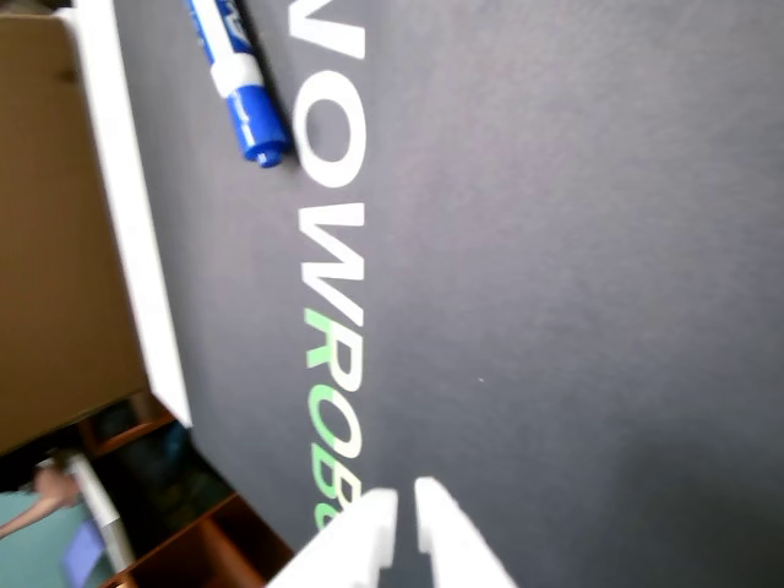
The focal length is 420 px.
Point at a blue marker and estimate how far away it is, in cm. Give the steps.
Location: (245, 87)
Endpoints: (217, 88), (260, 71)
Size in pixels = √((260 − 217)² + (88 − 71)²) = 46 px
True size ≈ 1.7 cm
Depth = focal length × true size / size in pixels = 420 × 1.7 / 46 = 15.5 cm
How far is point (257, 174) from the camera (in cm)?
19.0
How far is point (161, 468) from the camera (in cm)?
185.4
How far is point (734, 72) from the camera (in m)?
0.076
